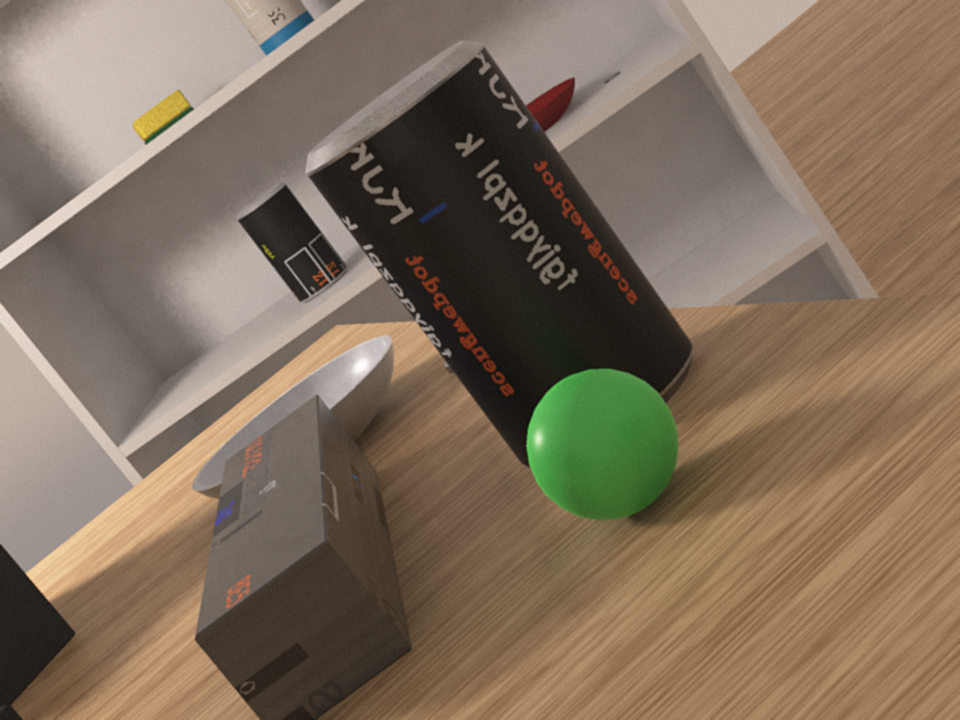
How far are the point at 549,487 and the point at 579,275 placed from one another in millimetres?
82

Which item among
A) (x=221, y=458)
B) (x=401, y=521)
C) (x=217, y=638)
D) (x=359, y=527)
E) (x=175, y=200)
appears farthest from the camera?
(x=175, y=200)

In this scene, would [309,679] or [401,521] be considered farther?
[401,521]

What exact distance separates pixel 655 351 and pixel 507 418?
49mm

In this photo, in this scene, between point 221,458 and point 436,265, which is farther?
point 221,458

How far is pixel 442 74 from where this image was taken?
46.3 cm

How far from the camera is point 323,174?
1.558 ft

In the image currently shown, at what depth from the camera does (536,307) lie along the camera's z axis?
472 mm

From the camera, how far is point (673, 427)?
420mm

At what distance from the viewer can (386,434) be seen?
0.68m

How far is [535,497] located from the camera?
492 millimetres

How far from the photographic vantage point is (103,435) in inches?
68.62

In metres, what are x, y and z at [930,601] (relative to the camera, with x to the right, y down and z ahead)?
(0.083, 0.045, 0.299)

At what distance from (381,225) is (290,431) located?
148 mm

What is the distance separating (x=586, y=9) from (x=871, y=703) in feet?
5.45

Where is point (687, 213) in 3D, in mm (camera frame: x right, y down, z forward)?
(248, -175, 1938)

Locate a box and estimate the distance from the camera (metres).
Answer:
[301,571], 0.439 metres

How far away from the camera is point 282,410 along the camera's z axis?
2.536 ft
